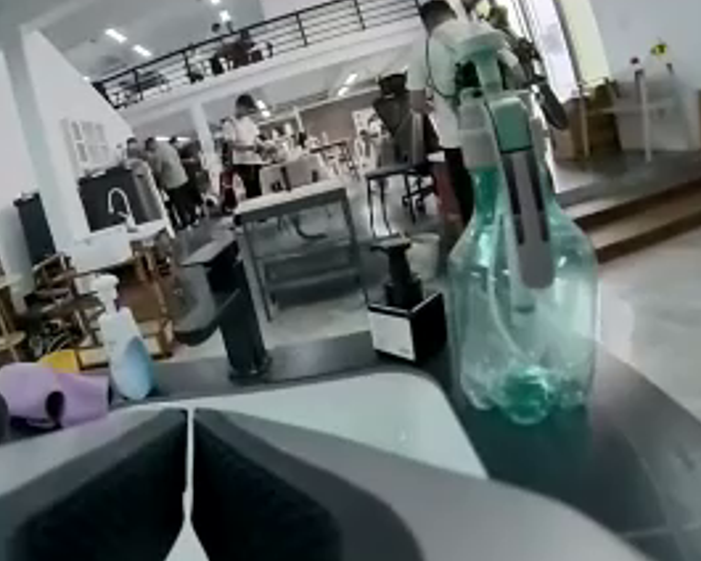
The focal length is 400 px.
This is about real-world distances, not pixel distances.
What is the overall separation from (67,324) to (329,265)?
2057 millimetres

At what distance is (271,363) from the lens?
555 mm

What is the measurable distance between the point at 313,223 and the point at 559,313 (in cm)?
244.2

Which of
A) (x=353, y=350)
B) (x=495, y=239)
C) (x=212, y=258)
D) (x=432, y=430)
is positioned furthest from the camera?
(x=353, y=350)

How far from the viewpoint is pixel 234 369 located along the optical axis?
0.534m

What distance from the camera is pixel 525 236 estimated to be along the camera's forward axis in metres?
0.257

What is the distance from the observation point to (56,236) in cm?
247.2

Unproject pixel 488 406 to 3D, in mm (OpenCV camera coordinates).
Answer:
(134, 119, 403)

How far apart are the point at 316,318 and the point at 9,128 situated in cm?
335.0

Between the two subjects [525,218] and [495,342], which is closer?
[525,218]

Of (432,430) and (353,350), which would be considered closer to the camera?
(432,430)

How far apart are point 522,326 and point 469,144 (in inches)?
6.23

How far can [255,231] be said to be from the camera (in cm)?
262.5

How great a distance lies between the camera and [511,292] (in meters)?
0.355

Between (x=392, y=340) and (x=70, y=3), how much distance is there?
3.230 metres

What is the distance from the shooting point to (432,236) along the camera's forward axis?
2.834 m

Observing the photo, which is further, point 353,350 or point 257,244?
point 257,244

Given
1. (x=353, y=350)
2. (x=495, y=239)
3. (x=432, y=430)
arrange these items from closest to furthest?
(x=495, y=239), (x=432, y=430), (x=353, y=350)

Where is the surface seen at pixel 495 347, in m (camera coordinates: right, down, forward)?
(0.132, 0.061, 0.382)

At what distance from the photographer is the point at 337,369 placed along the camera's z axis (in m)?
0.531

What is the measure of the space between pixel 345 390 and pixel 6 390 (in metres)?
0.459

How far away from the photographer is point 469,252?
0.374 meters

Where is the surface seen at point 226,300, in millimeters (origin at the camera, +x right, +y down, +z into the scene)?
(-149, 27, 477)
